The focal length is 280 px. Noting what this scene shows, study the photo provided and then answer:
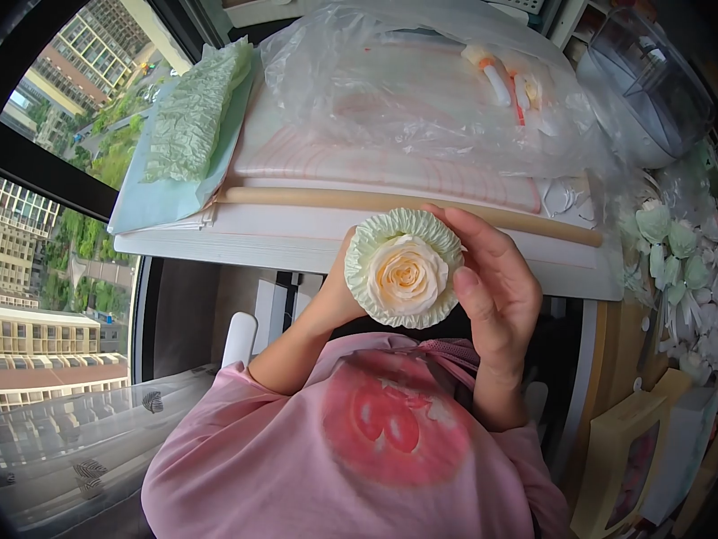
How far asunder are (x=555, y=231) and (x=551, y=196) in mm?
59

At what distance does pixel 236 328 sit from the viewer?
0.432 metres

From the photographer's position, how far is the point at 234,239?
0.979 ft

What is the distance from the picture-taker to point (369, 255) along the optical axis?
0.511 feet

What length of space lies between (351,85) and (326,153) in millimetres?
121

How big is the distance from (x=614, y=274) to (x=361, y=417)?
347 millimetres

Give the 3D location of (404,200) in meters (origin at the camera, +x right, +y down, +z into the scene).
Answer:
(0.048, -0.074, 0.286)

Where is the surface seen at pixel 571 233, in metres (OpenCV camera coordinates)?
(0.256, -0.043, 0.258)

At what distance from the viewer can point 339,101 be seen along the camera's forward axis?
1.062 ft

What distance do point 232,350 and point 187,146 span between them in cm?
33.3

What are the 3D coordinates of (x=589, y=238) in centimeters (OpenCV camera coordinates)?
(28.7, -3.9, 25.3)

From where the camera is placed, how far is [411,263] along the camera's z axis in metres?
0.156

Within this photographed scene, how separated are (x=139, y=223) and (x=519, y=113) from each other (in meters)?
0.591

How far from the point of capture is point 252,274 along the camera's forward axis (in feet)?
3.683

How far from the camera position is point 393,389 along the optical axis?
0.273m

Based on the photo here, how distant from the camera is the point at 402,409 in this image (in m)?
0.246

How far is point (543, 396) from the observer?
0.379m

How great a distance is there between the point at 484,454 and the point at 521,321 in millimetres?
144
